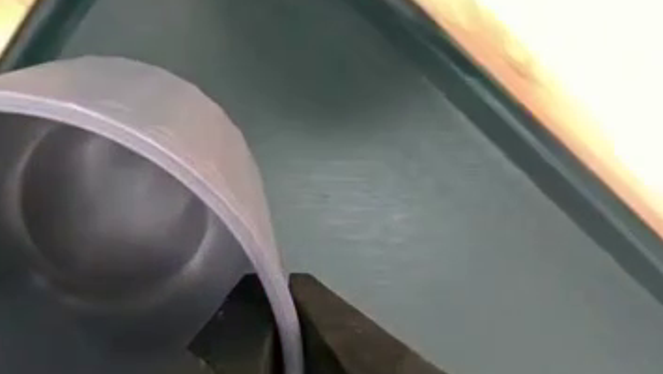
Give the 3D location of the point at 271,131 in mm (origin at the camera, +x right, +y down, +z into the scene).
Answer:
(-34, -30, 331)

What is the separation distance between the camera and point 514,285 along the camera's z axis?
12.66 inches

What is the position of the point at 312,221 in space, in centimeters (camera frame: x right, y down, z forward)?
(-1.1, 1.9, 33.7)

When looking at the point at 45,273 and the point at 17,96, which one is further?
the point at 45,273

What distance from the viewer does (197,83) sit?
1.096 feet

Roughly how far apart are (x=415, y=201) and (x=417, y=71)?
65 millimetres

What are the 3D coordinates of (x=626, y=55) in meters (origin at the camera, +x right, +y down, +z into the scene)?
(0.128, -0.058, 0.292)

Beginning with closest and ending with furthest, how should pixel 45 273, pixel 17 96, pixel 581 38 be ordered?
pixel 17 96, pixel 45 273, pixel 581 38

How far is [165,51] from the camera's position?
0.34m

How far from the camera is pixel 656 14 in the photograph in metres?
0.29

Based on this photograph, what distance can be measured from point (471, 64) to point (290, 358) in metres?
0.23

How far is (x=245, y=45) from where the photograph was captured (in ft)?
1.06

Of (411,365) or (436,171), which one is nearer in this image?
(411,365)

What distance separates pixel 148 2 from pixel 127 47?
0.03m

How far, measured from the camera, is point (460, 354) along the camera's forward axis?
33.4cm

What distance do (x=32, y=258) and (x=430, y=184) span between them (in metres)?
0.21

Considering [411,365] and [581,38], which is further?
[581,38]

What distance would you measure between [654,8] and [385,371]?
0.27m

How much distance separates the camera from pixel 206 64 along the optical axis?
0.33 metres

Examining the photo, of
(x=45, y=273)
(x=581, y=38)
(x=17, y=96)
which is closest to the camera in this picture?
(x=17, y=96)

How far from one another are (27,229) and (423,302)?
0.23 meters

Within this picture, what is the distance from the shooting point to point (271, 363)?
0.251ft

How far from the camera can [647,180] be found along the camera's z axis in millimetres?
301
